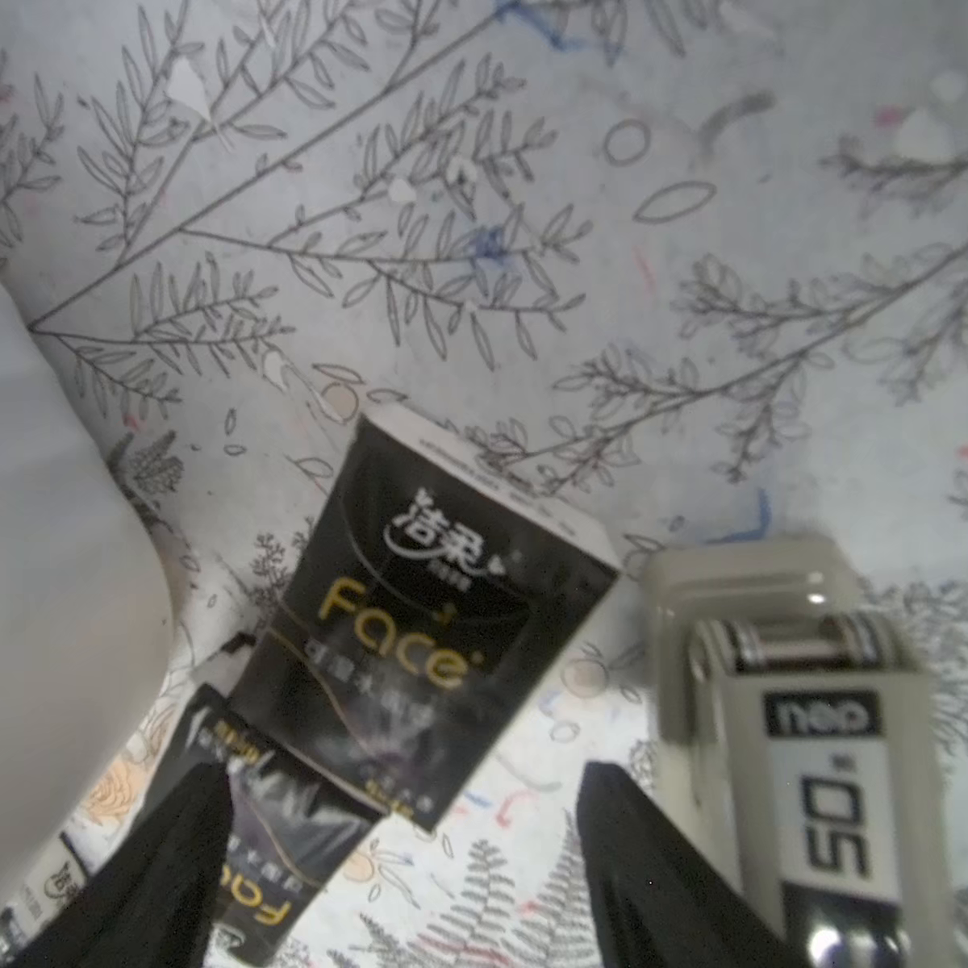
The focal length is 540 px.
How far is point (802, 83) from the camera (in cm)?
7.7
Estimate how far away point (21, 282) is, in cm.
11.4
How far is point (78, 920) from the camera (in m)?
0.06
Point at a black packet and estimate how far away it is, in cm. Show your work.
Pixel: (451, 576)
Endpoints: (304, 551), (531, 691)
Size in pixels = sqrt((531 - 304)^2 + (691 - 551)^2) = 267 px
Actual size: about 4.4 cm
Depth = focal length * actual size / size in pixels = 540 * 4.4 / 267 = 8.9 cm
